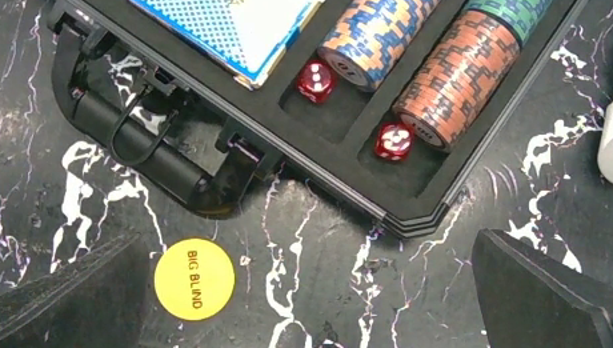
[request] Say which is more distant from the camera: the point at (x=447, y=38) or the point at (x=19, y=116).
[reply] point at (x=19, y=116)
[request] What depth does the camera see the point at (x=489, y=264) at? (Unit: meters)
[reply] 0.134
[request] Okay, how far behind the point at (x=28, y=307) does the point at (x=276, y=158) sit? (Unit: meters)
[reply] 0.218
